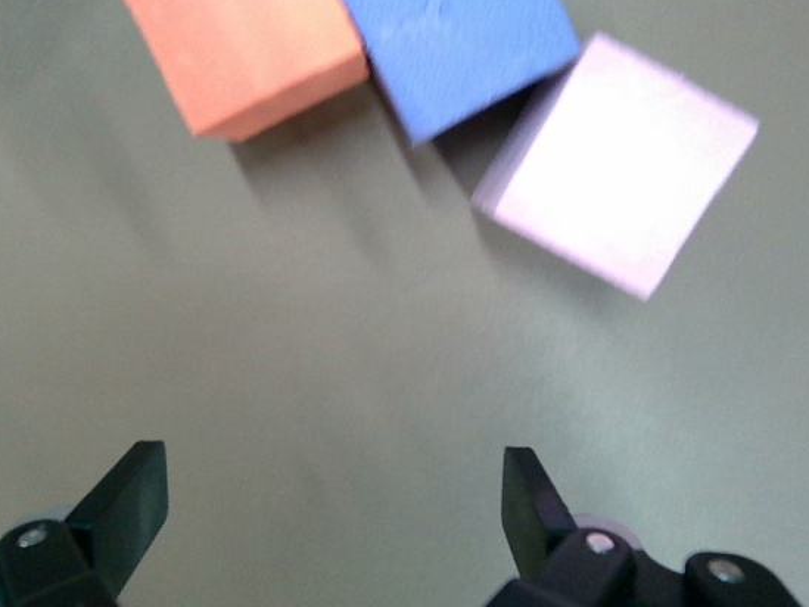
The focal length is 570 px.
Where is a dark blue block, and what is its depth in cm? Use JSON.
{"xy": [453, 3], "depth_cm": 17.4}
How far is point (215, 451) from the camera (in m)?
0.270
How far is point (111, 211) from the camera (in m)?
0.252
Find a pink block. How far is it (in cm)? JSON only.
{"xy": [607, 173], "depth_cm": 18.1}
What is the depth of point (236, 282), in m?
0.255
